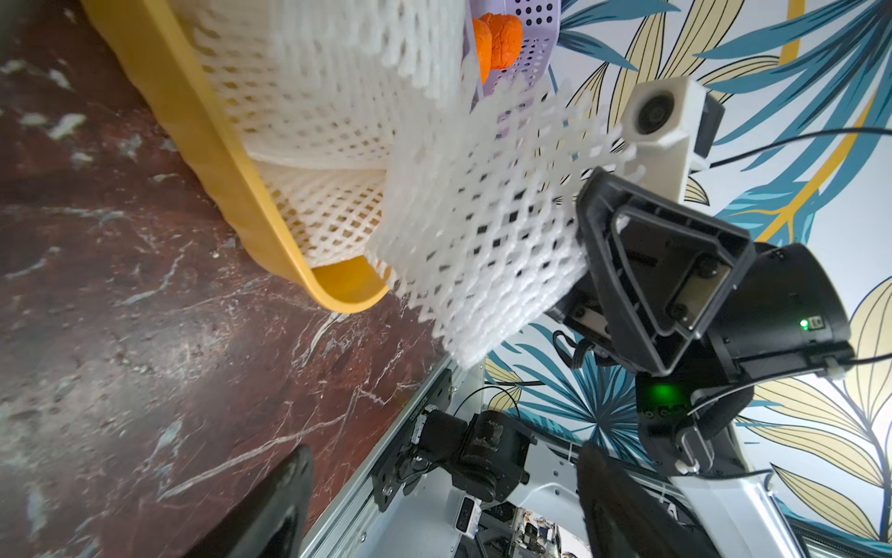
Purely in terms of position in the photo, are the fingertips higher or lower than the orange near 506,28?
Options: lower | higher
lower
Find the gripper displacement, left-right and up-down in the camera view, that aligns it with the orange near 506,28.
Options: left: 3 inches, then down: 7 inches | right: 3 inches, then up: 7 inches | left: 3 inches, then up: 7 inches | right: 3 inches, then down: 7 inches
right: 3 inches, then up: 7 inches
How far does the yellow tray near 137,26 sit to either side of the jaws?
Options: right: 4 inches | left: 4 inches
left: 4 inches
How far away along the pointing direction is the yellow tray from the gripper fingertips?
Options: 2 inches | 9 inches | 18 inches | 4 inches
2 inches
